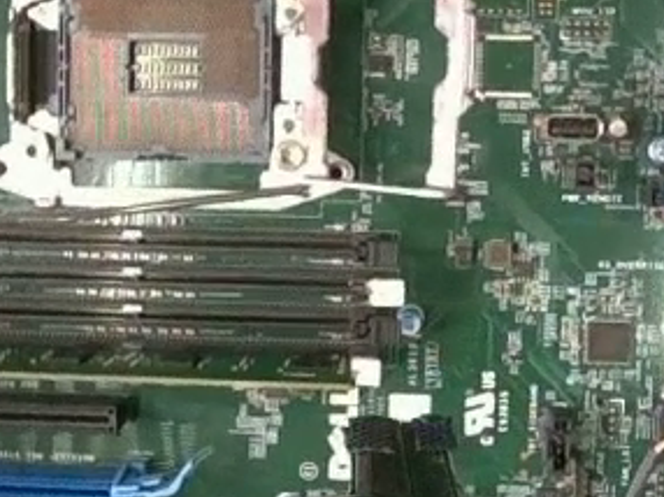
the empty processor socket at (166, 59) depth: 246 millimetres
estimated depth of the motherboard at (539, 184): 245 millimetres
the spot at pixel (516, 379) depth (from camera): 252 millimetres
